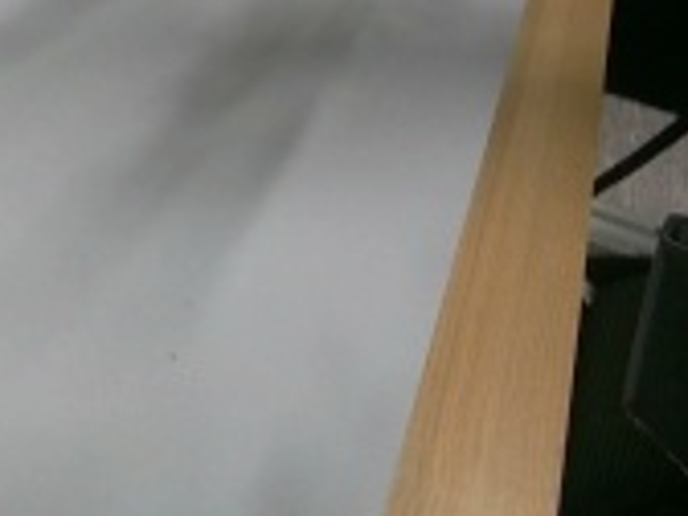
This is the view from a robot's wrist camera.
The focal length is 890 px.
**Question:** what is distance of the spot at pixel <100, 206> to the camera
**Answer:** Estimated at 23.8 cm.

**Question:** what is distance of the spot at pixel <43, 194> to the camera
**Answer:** Estimated at 23.6 cm.

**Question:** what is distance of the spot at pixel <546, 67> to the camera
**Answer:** Estimated at 39.0 cm.

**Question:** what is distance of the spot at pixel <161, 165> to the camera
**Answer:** Estimated at 25.7 cm.

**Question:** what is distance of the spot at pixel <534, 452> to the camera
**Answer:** Estimated at 24.5 cm.

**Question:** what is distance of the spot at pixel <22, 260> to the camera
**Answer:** Estimated at 21.7 cm.

